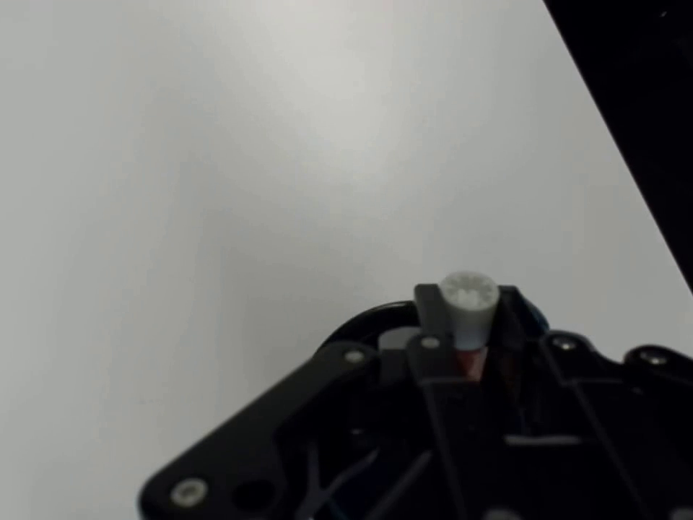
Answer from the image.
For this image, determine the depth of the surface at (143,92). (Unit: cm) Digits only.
32.4

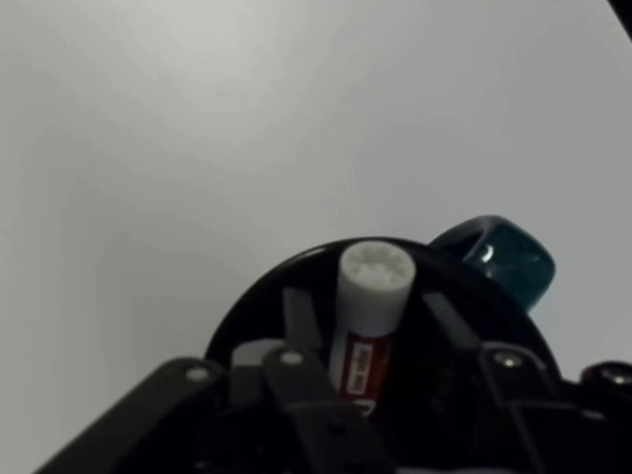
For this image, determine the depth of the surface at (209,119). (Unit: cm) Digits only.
27.0

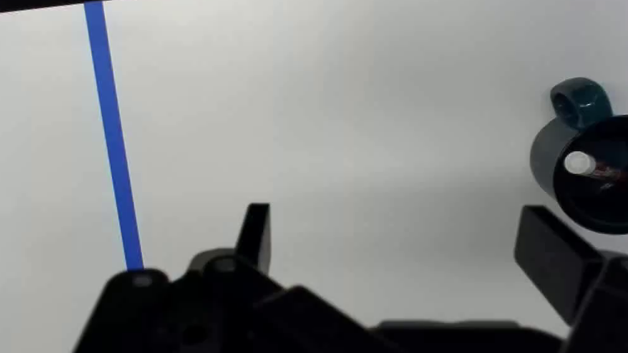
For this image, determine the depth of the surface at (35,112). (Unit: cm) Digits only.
55.9

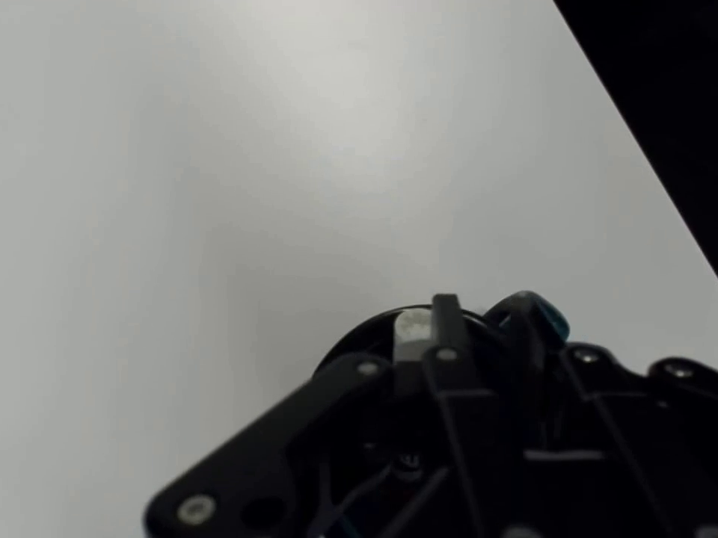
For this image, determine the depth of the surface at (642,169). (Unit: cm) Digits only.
32.2

